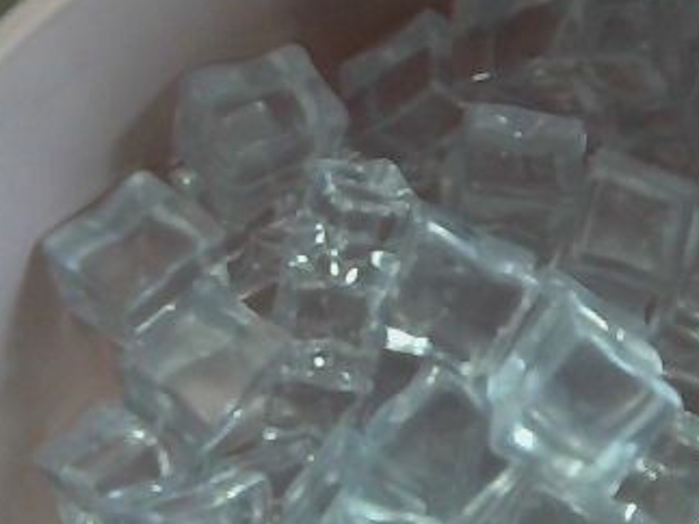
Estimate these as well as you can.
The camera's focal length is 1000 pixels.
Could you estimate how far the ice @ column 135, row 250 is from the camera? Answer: 18.1 cm
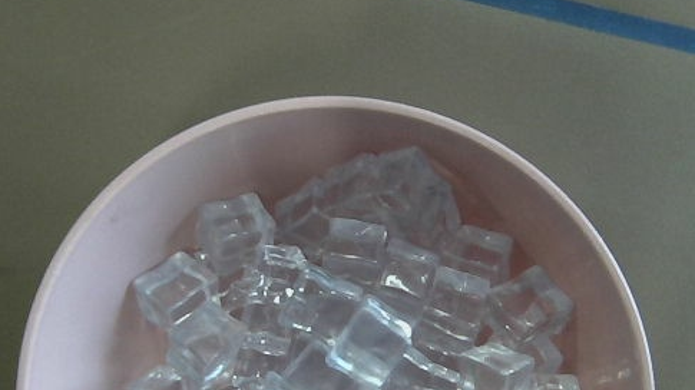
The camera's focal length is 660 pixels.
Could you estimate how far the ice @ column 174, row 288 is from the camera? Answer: 25.7 cm
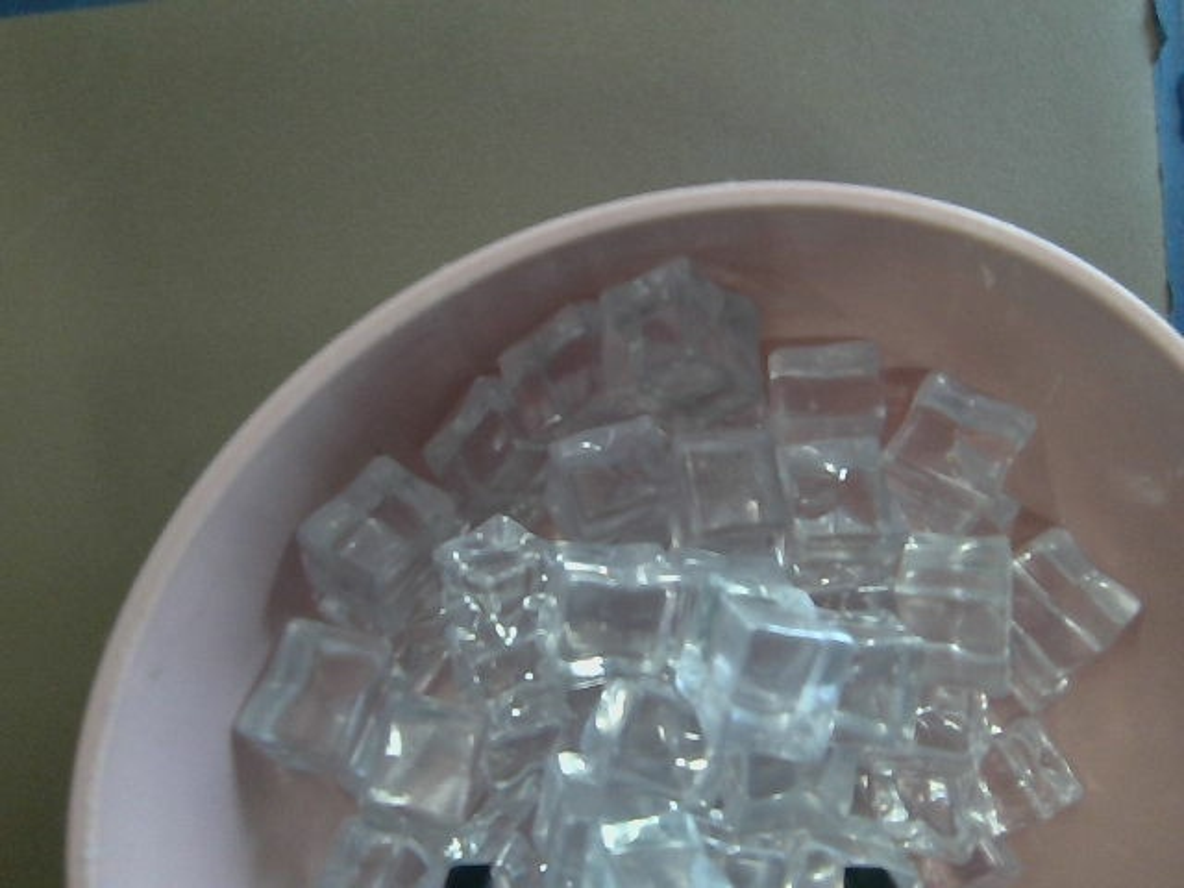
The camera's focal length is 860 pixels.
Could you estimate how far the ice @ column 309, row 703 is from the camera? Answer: 16.6 cm
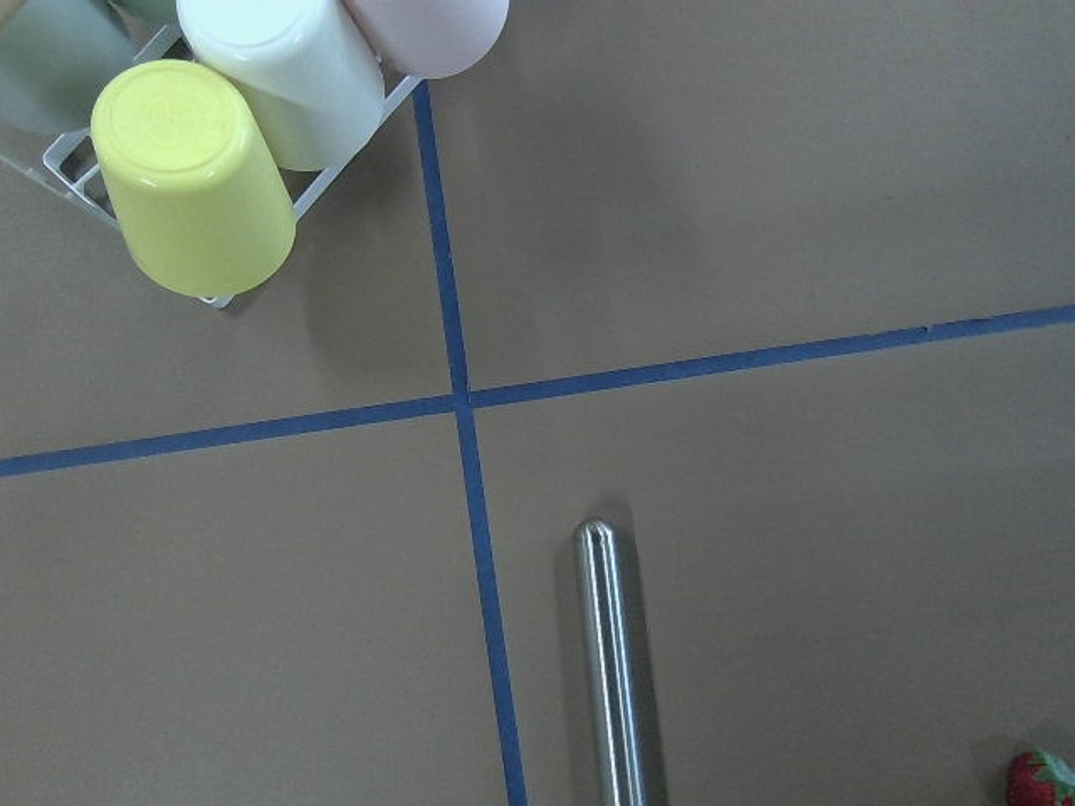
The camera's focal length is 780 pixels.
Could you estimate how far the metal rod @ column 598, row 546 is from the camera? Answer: 41.3 cm
